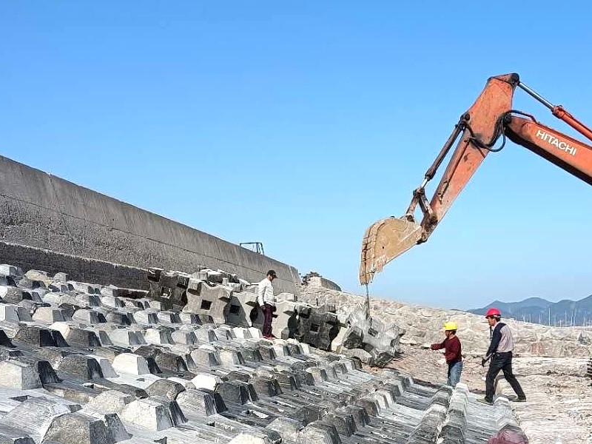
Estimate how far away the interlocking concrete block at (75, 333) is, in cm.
533.2
